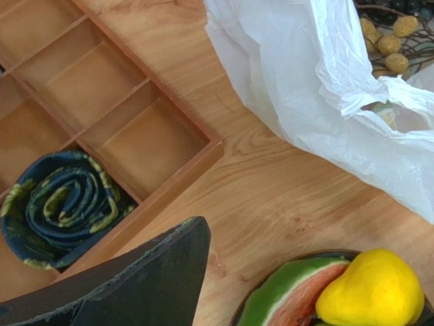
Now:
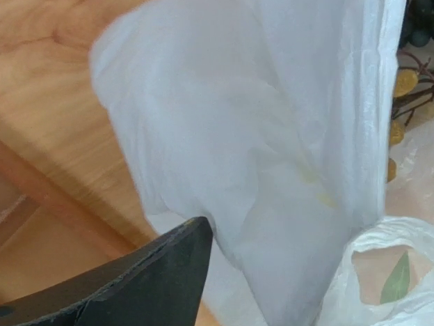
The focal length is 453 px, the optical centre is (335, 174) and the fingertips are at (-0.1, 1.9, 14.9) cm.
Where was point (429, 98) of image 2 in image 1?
[433, 56]
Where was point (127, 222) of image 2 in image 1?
[207, 124]
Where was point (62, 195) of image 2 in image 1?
[167, 99]
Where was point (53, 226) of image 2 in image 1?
[157, 118]
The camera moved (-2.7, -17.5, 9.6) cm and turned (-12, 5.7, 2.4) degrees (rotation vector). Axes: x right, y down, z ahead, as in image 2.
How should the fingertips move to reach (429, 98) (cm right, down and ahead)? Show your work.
Match in image 1: (433, 56)
Lens distortion: small
With the camera's turn undone = (433, 56) rotated by (12, -5.7, -2.4) degrees = (385, -53)
Disparity in y = -53 - 98 = -151 px
Pixels from centre = -53 - 174 = -227 px
Depth = (focal length * move down - pixels from centre * move ahead) / disparity = (453 * (-17.5) - (-227) * 9.6) / (-151) = (-7927.5 - (-2179.2)) / (-151) = -5748.3 / (-151) = 38.1 cm
Right of the camera = (x - centre x) * depth / focal length = (429 - 335) * 38.1 / 453 = 7.9 cm
Down from the camera = (y - centre y) * depth / focal length = (98 - 174) * 38.1 / 453 = -6.4 cm
From the fingertips = (right, down, depth) - fingertips = (7.9, -6.4, 38.1) - (-0.1, 1.9, 14.9) = (8.0, -8.3, 23.2) cm
Would closing now pinch that exact spot? no
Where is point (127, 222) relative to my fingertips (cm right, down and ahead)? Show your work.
Match in image 1: (207, 124)
Lens distortion: small
With the camera's turn undone = (207, 124) rotated by (12, -5.7, -2.4) degrees = (145, 28)
Disparity in y = 28 - 222 = -194 px
Pixels from centre = 28 - 174 = -146 px
Depth = (focal length * move down - pixels from centre * move ahead) / disparity = (453 * (-17.5) - (-146) * 9.6) / (-194) = (-7927.5 - (-1401.6)) / (-194) = -6525.9 / (-194) = 33.6 cm
Right of the camera = (x - centre x) * depth / focal length = (127 - 335) * 33.6 / 453 = -15.4 cm
Down from the camera = (y - centre y) * depth / focal length = (222 - 174) * 33.6 / 453 = 3.6 cm
From the fingertips = (right, down, depth) - fingertips = (-15.4, 3.6, 33.6) - (-0.1, 1.9, 14.9) = (-15.3, 1.7, 18.7) cm
Would closing now pinch that exact spot? no
